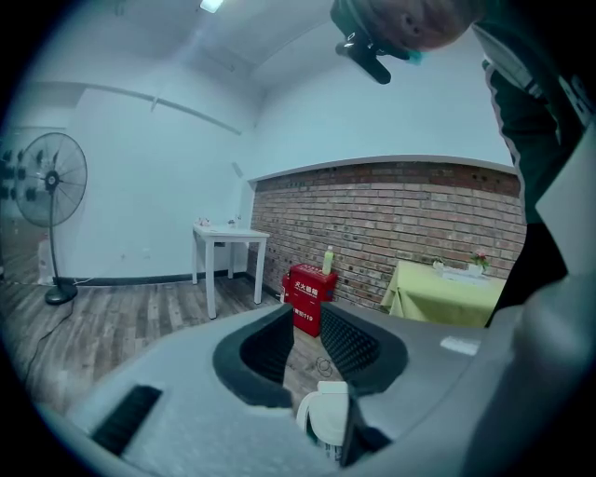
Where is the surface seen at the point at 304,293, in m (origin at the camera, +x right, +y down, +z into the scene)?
(0.034, 0.448, 1.046)

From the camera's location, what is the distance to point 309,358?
0.770m

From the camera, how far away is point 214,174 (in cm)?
152.9

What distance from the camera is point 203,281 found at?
5.101 feet

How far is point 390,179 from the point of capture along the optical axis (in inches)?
33.86

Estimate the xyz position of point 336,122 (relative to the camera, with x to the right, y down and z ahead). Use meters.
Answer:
(0.301, -0.955, 0.968)

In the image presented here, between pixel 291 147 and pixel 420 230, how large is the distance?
1.322 m

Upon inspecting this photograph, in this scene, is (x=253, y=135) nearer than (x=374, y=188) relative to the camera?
No

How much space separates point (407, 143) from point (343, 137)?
47.9 centimetres

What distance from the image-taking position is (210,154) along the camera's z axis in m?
1.435

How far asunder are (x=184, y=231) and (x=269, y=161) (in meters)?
1.298

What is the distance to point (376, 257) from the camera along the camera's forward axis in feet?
2.992

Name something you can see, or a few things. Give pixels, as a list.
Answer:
- bin [326,415]

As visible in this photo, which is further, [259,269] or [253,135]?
[253,135]

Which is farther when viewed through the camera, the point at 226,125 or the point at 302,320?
the point at 226,125

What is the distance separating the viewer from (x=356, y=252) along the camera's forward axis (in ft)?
3.311

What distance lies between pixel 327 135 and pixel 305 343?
1.672m

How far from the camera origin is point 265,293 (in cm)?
158.9
